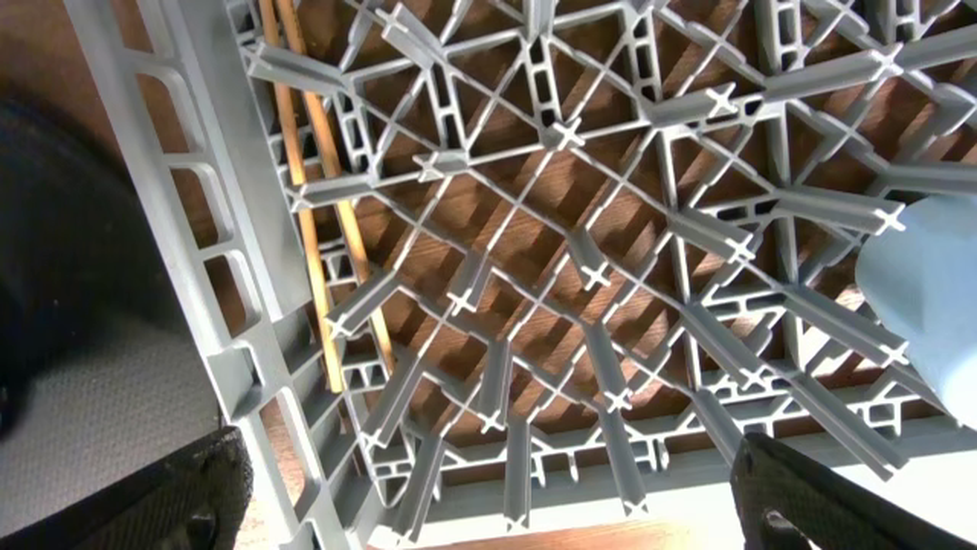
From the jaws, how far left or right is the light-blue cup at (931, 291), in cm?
17.7 cm right
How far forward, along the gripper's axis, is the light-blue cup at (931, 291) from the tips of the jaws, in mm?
104 mm
